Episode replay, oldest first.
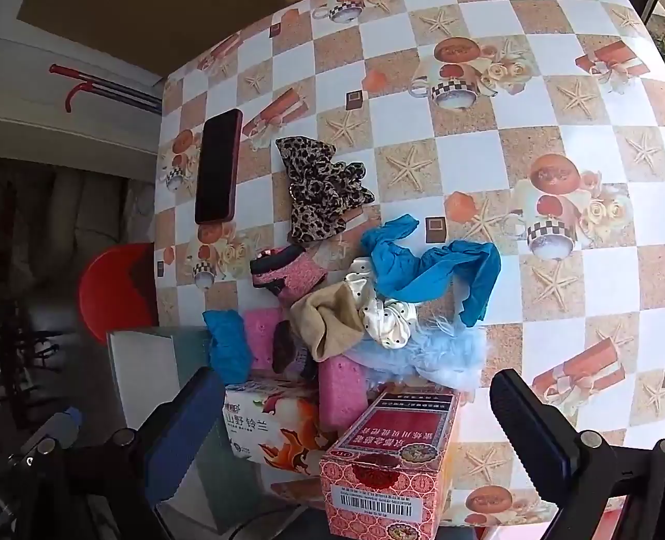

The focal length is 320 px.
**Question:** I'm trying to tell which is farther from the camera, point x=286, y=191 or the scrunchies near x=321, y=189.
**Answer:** Point x=286, y=191.

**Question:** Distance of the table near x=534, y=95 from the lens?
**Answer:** Around 24.6 cm.

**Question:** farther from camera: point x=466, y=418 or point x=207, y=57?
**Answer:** Point x=207, y=57.

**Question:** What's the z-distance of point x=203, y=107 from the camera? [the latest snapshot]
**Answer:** Around 44.7 cm.

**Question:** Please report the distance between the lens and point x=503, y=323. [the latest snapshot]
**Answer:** Around 26.8 cm.

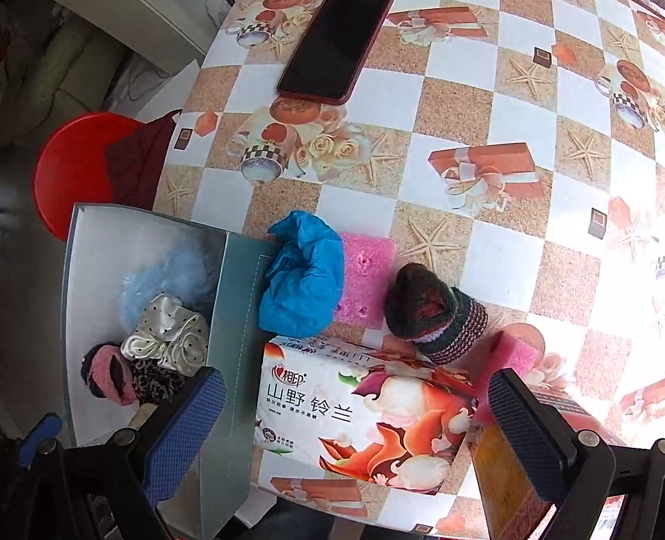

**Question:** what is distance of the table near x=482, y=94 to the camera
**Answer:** Around 23.9 cm.

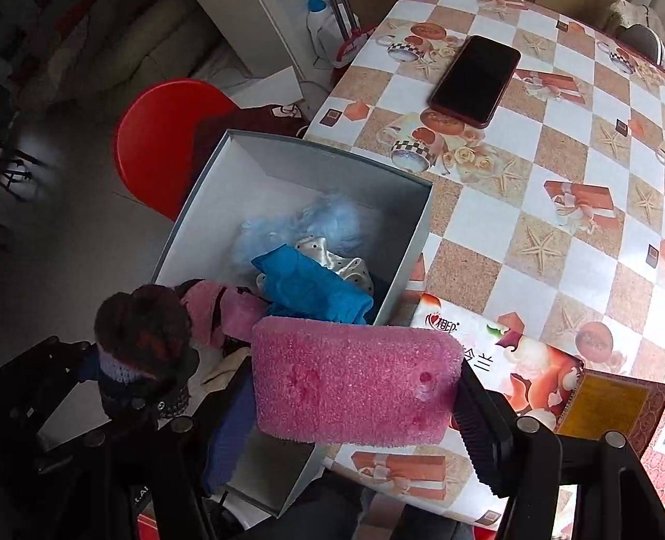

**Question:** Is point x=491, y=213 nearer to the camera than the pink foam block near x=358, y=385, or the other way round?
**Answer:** The pink foam block near x=358, y=385.

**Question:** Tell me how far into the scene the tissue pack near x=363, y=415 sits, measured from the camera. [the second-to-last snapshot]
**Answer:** Around 20.0 cm.

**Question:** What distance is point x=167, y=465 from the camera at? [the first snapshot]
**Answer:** Around 6.7 cm.

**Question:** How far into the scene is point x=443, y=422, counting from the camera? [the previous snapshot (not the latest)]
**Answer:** Around 18.7 cm.

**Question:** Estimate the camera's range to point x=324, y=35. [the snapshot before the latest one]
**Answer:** Around 26.6 cm.

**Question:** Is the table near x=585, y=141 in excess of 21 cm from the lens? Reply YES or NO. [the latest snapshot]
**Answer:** YES.

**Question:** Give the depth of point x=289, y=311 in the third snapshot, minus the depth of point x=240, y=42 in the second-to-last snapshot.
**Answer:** -9.2 cm.

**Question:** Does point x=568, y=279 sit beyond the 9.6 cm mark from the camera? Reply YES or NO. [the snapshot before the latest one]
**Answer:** YES.

